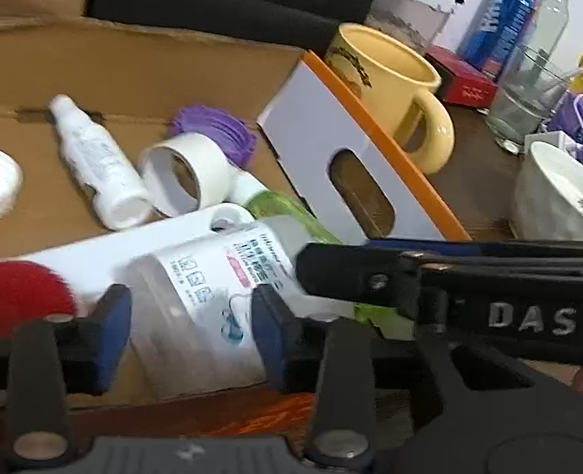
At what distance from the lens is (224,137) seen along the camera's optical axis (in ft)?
1.010

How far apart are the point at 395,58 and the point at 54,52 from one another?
0.295 metres

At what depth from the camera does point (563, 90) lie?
57.3 centimetres

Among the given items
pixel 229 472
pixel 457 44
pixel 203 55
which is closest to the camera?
pixel 229 472

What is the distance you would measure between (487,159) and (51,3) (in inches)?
17.80

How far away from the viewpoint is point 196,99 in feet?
1.071

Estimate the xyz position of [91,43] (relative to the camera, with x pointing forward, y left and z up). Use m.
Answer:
(0.265, 0.114, 0.111)

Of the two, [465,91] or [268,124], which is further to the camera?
[465,91]

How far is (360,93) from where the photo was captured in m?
0.379

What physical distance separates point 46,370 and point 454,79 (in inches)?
22.41

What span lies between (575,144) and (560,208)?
20.8 centimetres

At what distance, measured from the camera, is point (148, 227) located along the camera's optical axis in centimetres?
22.6

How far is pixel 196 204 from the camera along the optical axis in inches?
9.94

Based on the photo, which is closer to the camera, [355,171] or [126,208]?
[126,208]

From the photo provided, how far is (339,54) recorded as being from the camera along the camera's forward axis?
1.250ft

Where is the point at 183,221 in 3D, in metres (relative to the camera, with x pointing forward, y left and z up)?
(0.237, 0.050, 0.007)

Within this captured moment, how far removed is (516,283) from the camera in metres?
0.106

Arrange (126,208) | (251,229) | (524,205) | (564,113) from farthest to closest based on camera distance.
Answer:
1. (564,113)
2. (524,205)
3. (126,208)
4. (251,229)

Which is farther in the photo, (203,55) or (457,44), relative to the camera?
(457,44)

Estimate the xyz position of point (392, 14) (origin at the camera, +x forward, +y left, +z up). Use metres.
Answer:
(0.474, -0.109, 0.216)

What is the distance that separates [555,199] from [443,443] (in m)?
0.354

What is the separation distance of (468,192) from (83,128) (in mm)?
330

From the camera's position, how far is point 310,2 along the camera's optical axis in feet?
1.408
